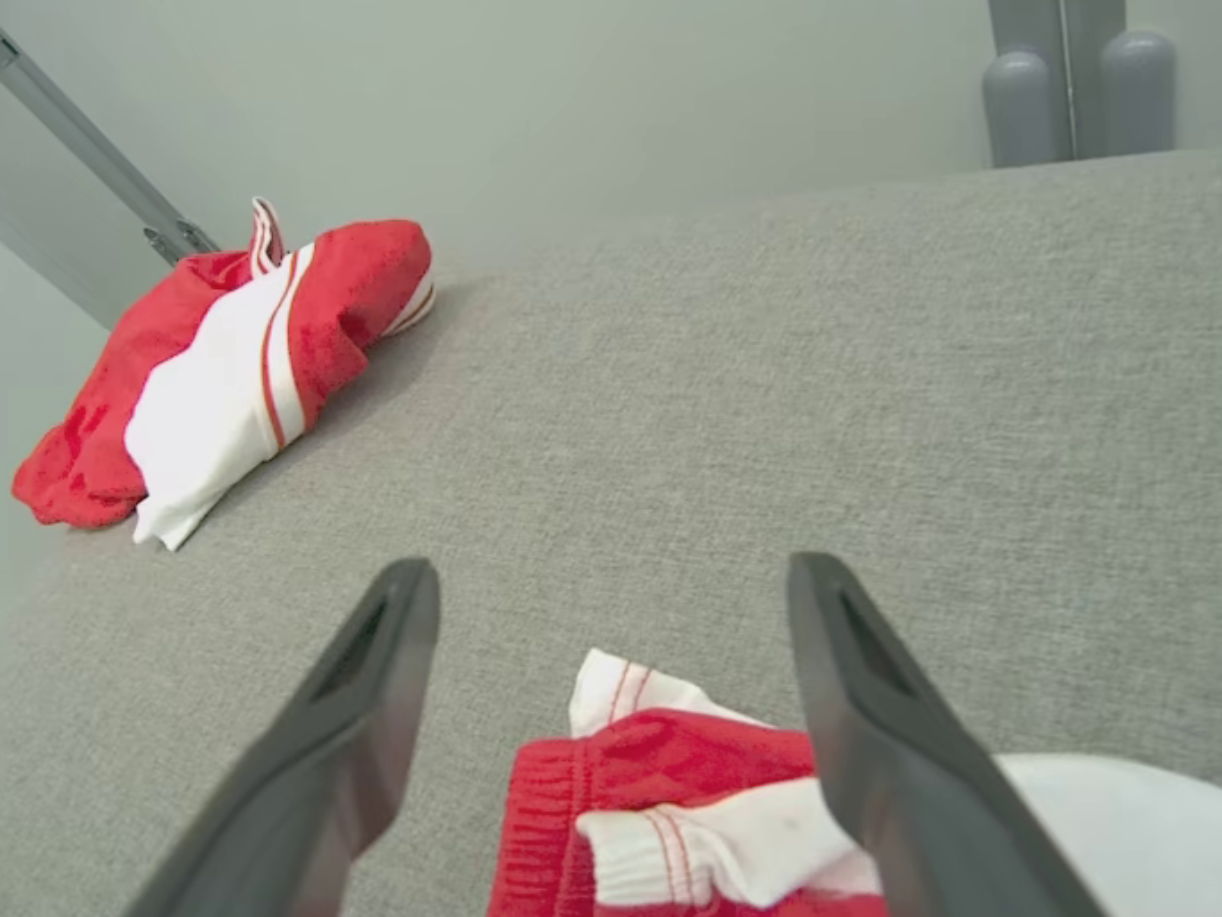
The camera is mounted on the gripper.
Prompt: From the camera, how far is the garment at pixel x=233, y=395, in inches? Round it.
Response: 15

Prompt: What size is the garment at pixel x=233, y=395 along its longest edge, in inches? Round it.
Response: 7

